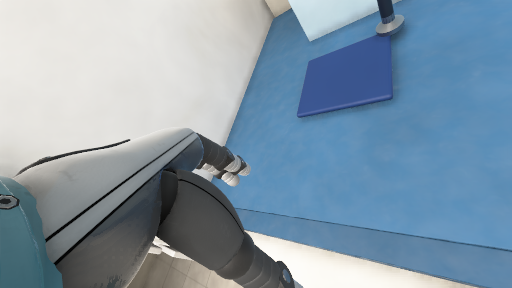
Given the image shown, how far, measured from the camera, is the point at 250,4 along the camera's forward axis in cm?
123.6

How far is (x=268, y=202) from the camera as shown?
0.647 meters

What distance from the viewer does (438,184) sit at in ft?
1.358

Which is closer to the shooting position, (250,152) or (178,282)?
(250,152)

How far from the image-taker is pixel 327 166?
23.06 inches

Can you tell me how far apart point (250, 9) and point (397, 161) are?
119.6 centimetres

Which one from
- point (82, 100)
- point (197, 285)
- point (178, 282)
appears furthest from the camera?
point (178, 282)

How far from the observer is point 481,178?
0.380 meters

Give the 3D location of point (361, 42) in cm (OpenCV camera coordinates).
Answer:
(37.8, -36.4, 72.9)

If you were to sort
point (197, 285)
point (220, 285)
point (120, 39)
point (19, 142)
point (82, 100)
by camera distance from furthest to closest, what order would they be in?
point (197, 285) → point (220, 285) → point (120, 39) → point (82, 100) → point (19, 142)

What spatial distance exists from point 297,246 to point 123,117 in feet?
2.189

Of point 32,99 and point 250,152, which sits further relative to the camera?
point 250,152

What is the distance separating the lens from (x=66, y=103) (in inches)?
21.91

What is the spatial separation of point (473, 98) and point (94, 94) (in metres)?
0.979

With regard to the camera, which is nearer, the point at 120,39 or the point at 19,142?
the point at 19,142

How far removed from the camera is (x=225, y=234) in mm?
86

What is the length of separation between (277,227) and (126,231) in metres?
0.578

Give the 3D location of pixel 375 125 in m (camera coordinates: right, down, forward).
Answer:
(0.329, -0.051, 0.561)

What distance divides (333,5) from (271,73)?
1.245 ft

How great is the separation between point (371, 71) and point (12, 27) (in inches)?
38.03

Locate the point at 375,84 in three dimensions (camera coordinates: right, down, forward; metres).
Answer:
(0.354, -0.176, 0.602)

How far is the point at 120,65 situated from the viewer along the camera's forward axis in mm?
666

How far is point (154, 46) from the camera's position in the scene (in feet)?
2.489
